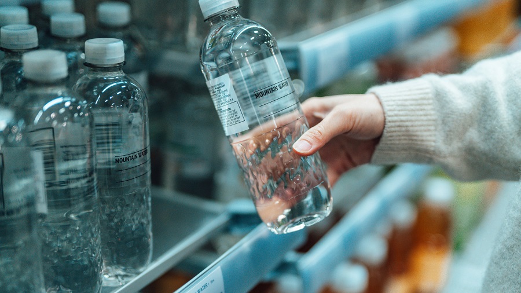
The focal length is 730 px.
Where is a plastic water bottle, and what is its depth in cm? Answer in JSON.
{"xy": [118, 159], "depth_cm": 60.4}
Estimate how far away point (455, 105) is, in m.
0.770
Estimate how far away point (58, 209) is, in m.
0.563
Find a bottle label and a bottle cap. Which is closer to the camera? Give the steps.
Bottle label: pixel (253, 94), depth ~ 62.9 cm
Bottle cap: pixel (44, 65), depth ~ 52.8 cm
Compare the depths: 52.8 < 62.9
Closer: bottle cap
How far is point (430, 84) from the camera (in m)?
0.774
